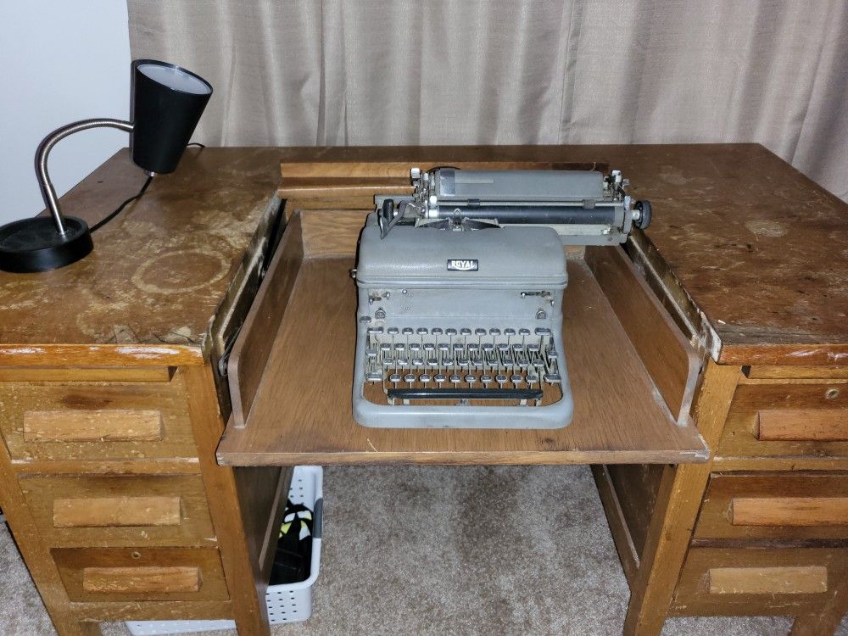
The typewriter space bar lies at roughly 116 centimeters from the camera.
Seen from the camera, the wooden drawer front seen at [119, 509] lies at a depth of 122 centimeters.
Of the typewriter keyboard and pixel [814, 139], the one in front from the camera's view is the typewriter keyboard.
